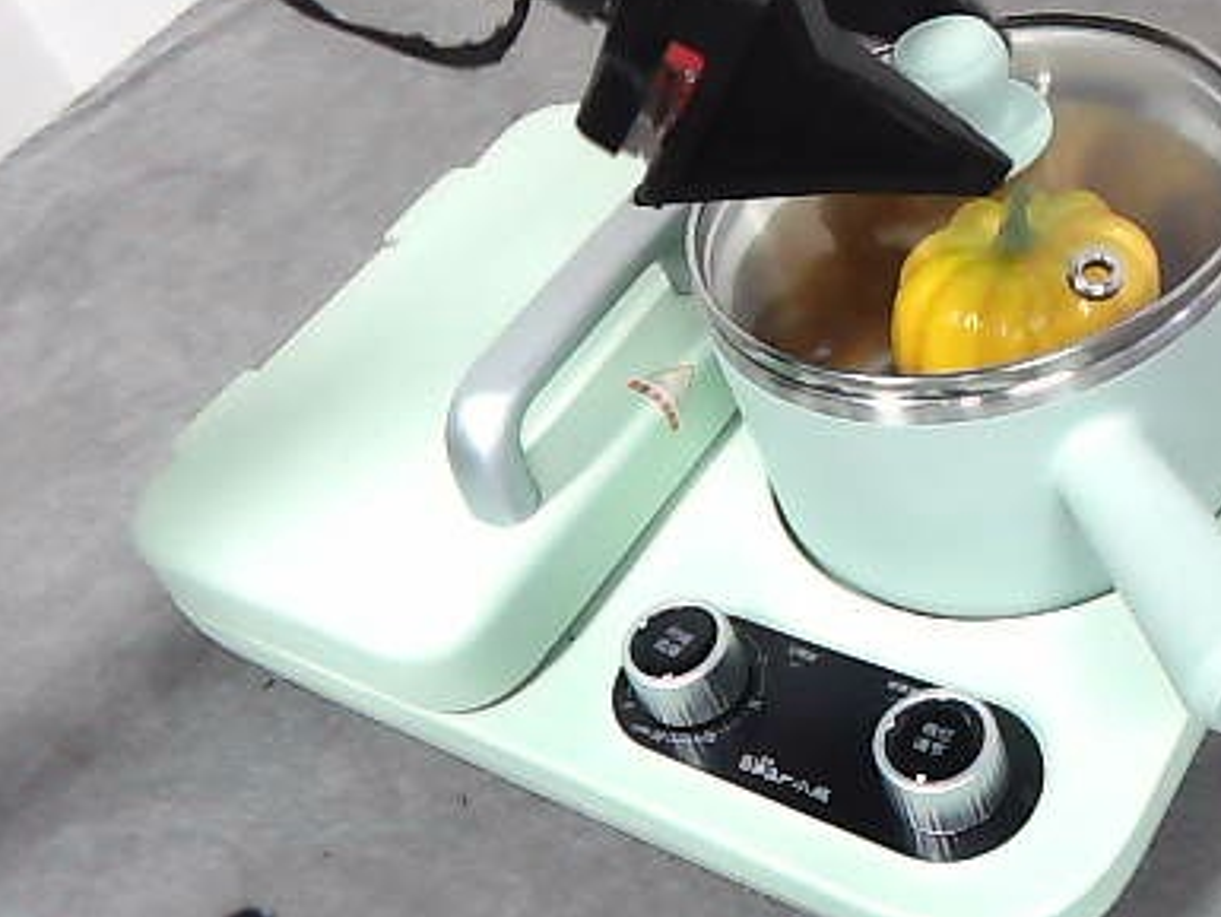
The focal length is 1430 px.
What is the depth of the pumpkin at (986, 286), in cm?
43.0
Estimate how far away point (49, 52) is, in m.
1.471
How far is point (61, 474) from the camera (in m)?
0.656
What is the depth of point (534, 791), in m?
0.438
